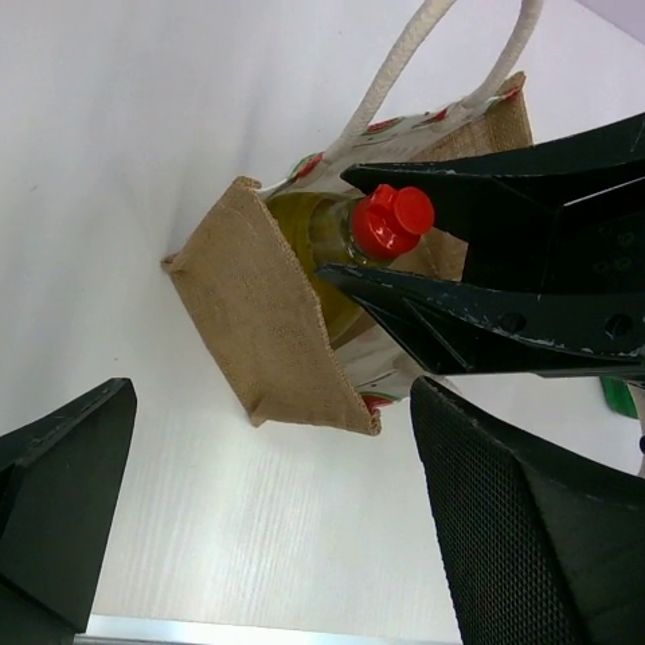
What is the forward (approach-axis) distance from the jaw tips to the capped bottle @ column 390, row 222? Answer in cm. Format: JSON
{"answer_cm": 9.2}
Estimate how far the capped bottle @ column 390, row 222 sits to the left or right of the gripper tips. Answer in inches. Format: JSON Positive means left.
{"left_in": -2.0}
